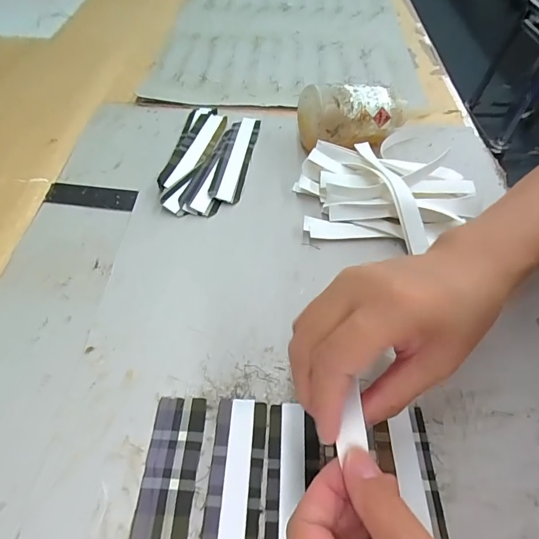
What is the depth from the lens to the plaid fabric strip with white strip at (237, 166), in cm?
43.2
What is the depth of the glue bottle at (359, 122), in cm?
42.7
